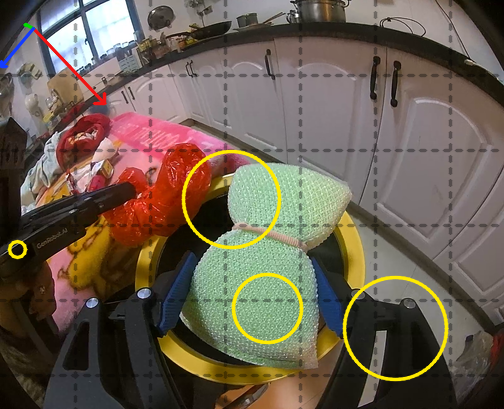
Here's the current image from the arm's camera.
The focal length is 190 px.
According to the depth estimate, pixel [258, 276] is 9.0 centimetres from the camera.
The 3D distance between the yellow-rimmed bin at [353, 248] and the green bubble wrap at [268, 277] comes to 13.6 centimetres.
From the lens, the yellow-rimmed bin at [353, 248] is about 18.1 centimetres away.
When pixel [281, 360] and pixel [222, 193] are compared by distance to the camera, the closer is pixel [281, 360].
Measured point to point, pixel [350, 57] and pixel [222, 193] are 48.9 centimetres apart.
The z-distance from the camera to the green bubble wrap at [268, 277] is 8.9 centimetres.
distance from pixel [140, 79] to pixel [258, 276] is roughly 174.4 centimetres
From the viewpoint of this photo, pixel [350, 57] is 34.6 centimetres away.
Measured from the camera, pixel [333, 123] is 55.8 centimetres away.
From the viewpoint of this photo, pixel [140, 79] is 112.6 centimetres away.
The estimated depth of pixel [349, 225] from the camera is 19.8 centimetres.
